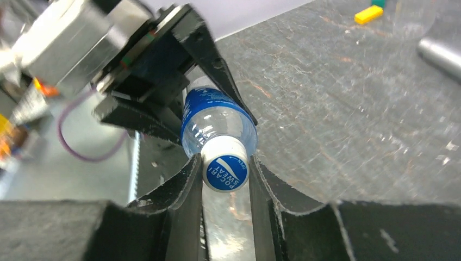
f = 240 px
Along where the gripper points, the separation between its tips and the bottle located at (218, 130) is 2.2 cm.
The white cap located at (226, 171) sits 1.3 cm from the gripper's fingertips.
